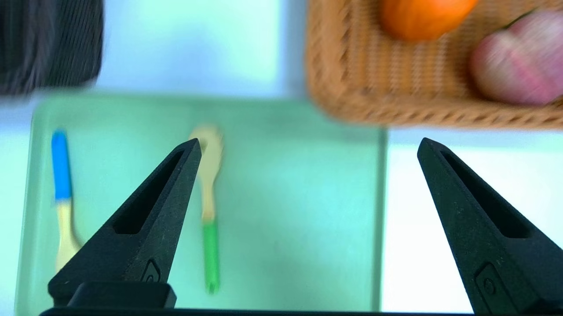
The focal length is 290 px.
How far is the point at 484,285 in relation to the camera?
7.7 cm

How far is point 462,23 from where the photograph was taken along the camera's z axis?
291 millimetres

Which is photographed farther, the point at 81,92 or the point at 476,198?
the point at 81,92

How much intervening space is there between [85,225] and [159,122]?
140mm

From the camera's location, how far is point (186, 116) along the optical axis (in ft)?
1.019

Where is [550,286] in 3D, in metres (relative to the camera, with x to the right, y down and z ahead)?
(0.057, 0.027, 0.061)

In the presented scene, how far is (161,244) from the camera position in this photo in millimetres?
79

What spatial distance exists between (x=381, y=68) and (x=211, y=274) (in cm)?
27.6

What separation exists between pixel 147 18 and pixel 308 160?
246mm

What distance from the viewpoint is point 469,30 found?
29.0 centimetres

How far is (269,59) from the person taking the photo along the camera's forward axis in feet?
1.027

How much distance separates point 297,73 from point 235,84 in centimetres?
6.8

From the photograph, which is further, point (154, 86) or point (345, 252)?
point (154, 86)

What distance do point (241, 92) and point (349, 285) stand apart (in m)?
0.233

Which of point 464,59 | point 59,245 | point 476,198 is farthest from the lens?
point 59,245

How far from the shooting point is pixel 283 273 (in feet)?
0.974

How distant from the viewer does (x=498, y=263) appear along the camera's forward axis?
0.071m

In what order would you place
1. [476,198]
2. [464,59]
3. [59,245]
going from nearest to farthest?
[476,198]
[464,59]
[59,245]

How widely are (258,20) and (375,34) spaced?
128 mm

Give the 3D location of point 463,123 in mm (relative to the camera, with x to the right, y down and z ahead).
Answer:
(135, -27, 213)

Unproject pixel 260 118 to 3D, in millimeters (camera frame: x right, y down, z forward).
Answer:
(-25, -45, 306)

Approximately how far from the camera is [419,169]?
0.298 meters

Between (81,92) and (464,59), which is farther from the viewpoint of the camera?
(81,92)
